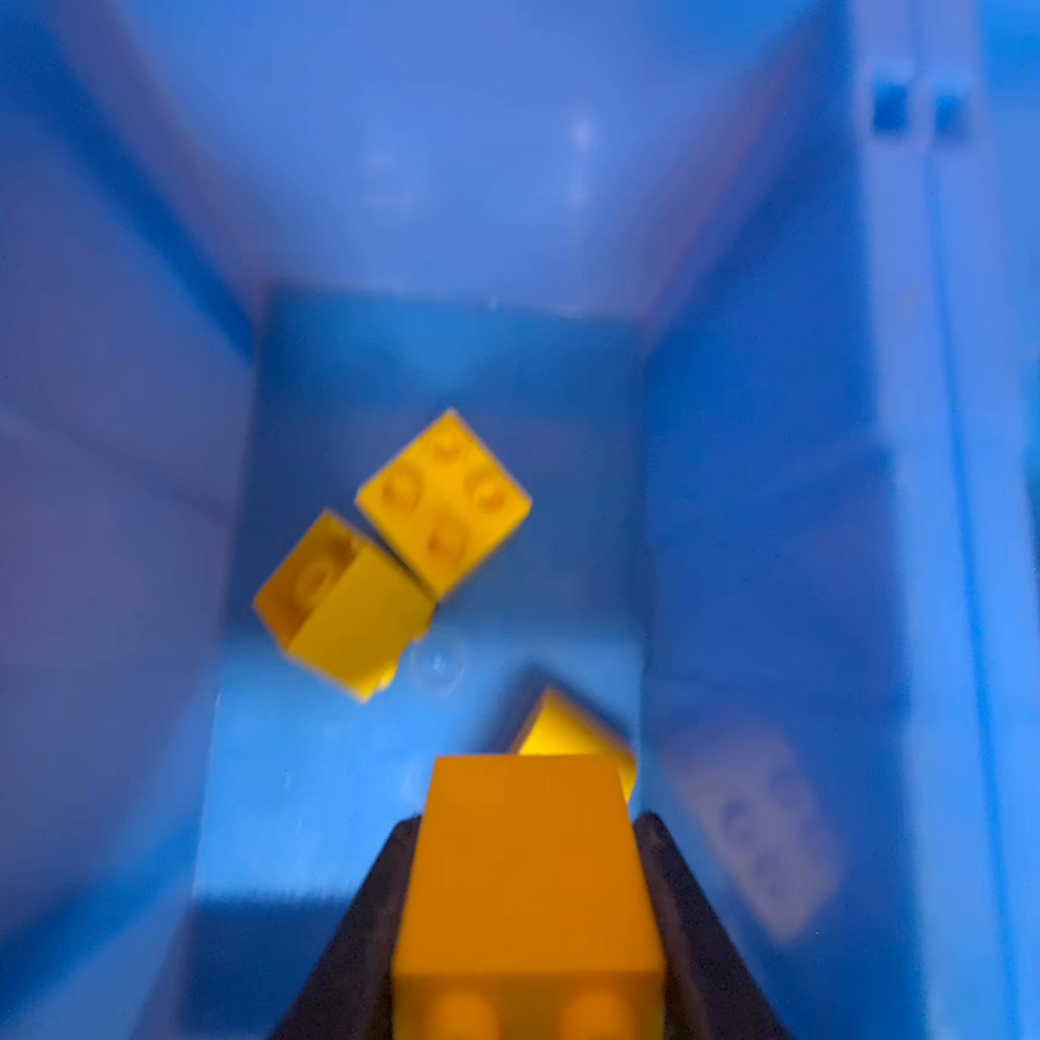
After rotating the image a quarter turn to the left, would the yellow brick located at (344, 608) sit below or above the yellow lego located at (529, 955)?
Below
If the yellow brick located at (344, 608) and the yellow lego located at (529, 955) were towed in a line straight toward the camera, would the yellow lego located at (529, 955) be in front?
Yes
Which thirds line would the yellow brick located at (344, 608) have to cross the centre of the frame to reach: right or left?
Right
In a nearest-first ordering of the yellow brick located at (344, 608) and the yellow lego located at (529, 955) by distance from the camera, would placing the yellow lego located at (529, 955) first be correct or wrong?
Correct
